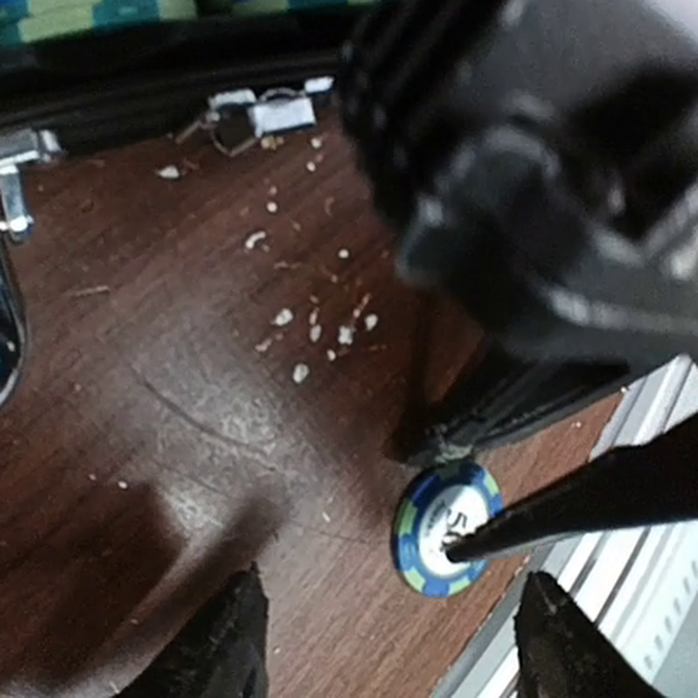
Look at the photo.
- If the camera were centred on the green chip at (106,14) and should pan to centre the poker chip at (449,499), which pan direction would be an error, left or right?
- left
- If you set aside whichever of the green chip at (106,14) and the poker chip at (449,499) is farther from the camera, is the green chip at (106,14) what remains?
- yes
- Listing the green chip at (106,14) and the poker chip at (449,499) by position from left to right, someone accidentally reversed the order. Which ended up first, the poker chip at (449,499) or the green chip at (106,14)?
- the poker chip
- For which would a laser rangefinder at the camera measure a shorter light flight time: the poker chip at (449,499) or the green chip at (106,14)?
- the green chip
